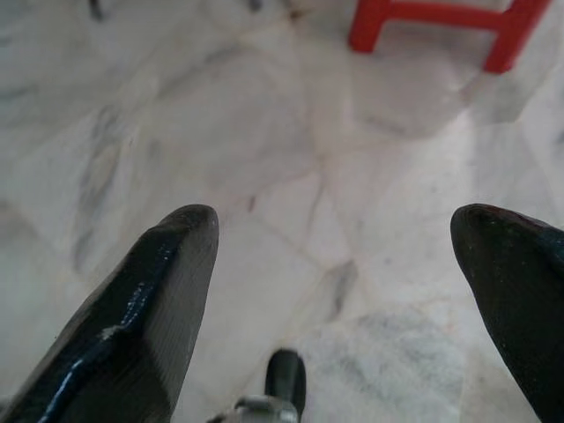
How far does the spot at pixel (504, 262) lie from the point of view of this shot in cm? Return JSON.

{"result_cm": 7.8}

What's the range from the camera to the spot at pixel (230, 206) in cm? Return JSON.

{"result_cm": 76.9}

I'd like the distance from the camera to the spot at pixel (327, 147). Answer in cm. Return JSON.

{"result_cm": 80.3}

